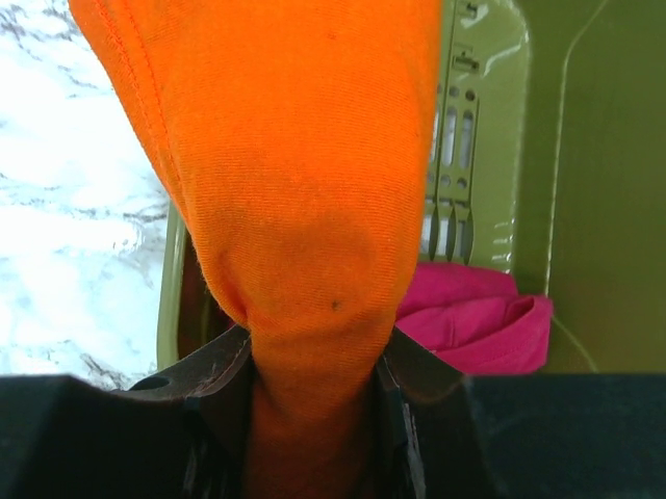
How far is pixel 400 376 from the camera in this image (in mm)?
79

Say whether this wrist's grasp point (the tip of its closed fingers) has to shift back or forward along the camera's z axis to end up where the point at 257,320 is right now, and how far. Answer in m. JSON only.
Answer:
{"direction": "back", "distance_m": 0.061}

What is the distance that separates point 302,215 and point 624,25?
0.323m

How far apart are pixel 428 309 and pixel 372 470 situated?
0.574ft

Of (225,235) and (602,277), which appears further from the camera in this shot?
(602,277)

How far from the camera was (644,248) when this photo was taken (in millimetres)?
245

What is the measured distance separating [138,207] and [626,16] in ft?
1.221

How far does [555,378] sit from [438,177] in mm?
330

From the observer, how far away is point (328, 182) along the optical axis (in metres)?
0.080

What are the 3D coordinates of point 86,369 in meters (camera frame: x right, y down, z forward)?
(-0.182, 0.086, 0.296)

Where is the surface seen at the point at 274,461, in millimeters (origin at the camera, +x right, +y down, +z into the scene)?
(-16, 54, 104)

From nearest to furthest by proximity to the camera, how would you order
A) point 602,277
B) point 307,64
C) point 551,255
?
1. point 307,64
2. point 602,277
3. point 551,255

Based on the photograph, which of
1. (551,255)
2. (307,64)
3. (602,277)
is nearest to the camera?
(307,64)

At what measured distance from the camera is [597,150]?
0.945ft

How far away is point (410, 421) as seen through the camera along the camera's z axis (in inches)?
2.28

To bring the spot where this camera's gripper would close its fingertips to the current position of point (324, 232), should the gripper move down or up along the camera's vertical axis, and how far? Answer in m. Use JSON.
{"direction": "up", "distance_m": 0.023}

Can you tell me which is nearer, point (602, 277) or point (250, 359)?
point (250, 359)

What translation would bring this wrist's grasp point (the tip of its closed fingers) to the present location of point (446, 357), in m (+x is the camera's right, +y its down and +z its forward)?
(0.080, 0.051, 0.124)

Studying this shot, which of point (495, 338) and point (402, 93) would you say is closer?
point (402, 93)

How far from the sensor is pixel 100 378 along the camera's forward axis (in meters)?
0.298

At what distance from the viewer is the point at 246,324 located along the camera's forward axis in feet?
0.311

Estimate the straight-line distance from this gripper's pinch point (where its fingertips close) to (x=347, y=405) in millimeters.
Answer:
54

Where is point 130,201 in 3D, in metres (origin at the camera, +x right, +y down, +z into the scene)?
(-0.154, -0.038, 0.305)

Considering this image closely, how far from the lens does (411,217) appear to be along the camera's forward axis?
9.0 centimetres

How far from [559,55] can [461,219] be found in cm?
15.4

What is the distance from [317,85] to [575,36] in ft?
1.100

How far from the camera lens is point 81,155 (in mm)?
297
